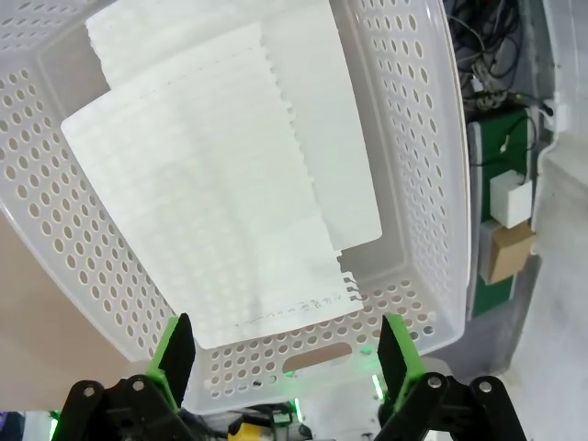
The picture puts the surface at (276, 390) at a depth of 225mm.
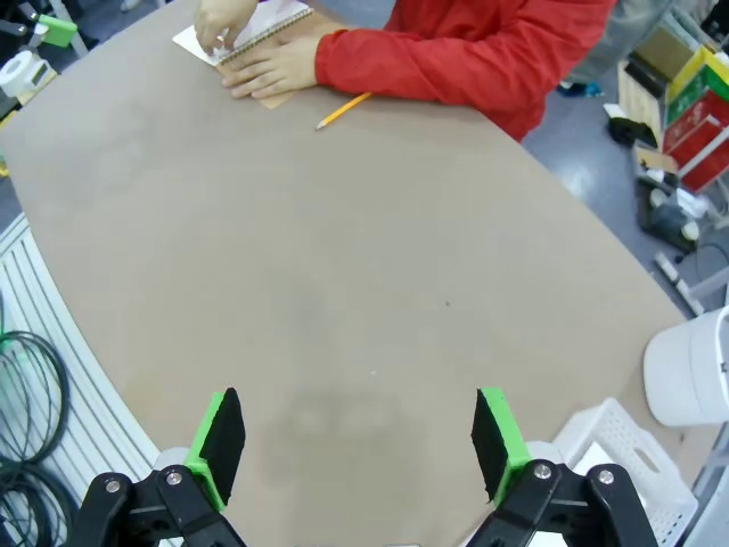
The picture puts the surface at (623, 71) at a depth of 1918mm.
